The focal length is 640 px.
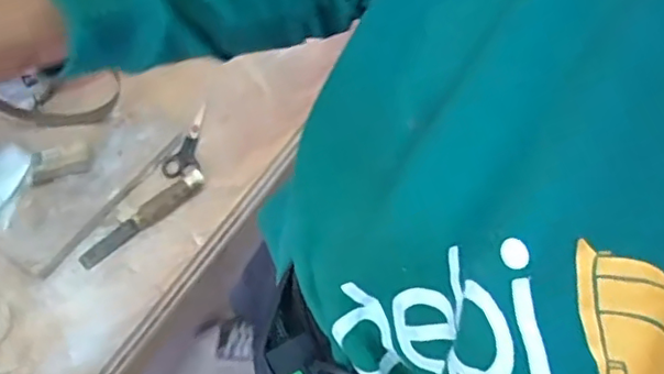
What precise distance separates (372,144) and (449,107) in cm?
7.0

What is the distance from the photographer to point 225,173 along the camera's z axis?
99.4 cm

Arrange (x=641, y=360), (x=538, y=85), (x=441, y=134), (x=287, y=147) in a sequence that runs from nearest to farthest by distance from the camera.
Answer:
(x=641, y=360), (x=538, y=85), (x=441, y=134), (x=287, y=147)

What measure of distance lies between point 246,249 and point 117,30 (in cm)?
111.6

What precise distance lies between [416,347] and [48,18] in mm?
251

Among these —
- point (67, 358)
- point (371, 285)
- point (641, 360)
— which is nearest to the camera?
point (641, 360)

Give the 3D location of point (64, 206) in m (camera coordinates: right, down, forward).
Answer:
(-0.386, 0.028, 0.926)

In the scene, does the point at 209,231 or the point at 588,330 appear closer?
the point at 588,330

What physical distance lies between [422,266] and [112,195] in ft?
2.337

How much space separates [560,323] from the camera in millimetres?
250

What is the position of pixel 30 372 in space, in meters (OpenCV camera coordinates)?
(-0.387, 0.237, 0.824)

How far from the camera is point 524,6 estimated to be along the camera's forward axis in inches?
10.18

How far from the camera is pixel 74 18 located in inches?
12.35

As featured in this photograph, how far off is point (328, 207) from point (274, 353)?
0.114 metres

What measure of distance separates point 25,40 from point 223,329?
3.879 ft

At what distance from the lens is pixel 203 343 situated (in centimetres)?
139.4

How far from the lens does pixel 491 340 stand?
0.280 metres

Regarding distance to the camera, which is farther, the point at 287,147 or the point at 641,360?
the point at 287,147

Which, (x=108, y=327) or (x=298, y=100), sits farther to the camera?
(x=298, y=100)

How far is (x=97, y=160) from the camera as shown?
954mm

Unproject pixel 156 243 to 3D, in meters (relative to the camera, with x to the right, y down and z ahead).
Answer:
(-0.254, 0.082, 0.931)

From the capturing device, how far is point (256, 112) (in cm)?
102.5

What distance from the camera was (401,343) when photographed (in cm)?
36.1
